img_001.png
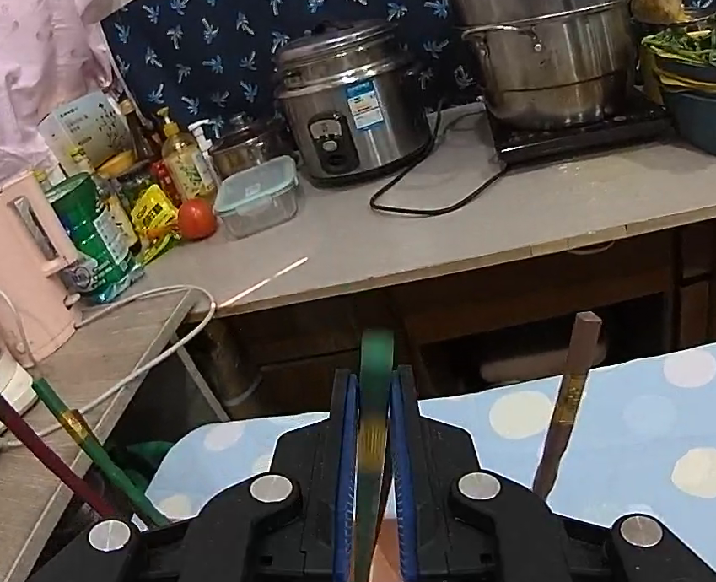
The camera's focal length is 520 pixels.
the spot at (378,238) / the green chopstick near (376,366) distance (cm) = 59.7
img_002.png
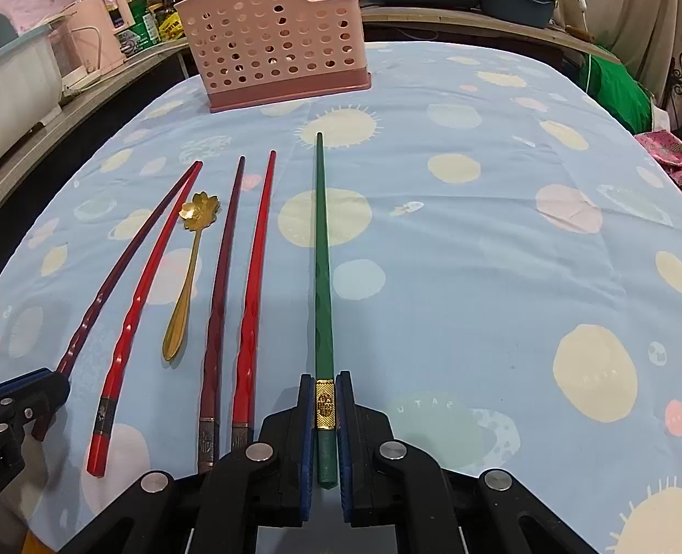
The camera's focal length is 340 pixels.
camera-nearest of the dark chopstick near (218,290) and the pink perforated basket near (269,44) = dark chopstick
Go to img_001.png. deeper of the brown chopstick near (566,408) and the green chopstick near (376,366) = brown chopstick
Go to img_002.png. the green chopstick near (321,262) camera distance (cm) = 16.8
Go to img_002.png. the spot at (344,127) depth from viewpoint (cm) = 26.2
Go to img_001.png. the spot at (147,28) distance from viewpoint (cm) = 107.6
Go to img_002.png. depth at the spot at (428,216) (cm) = 18.3
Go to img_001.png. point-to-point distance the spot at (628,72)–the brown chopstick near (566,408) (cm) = 72.8
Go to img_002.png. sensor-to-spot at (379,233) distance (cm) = 17.9
